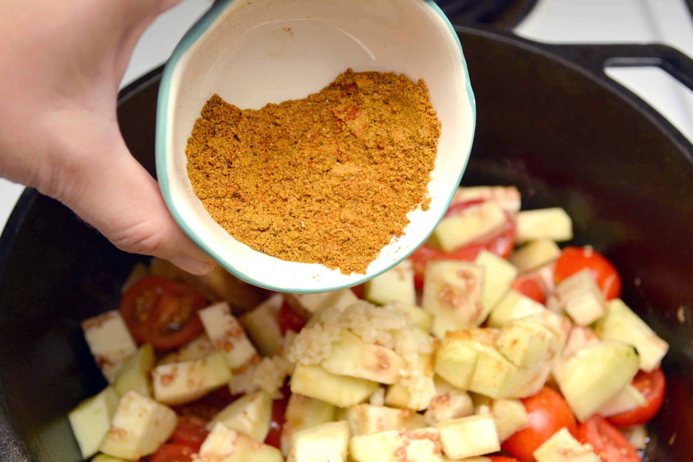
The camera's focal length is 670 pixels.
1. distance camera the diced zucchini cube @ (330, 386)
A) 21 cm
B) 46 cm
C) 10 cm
A) 21 cm
